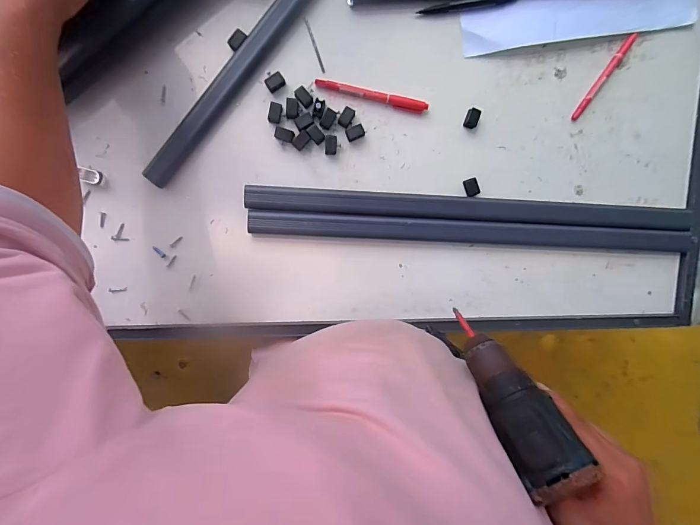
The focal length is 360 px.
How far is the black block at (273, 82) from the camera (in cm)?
43.0
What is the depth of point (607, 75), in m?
0.447
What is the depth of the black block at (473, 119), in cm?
45.5
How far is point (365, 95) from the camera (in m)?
0.435
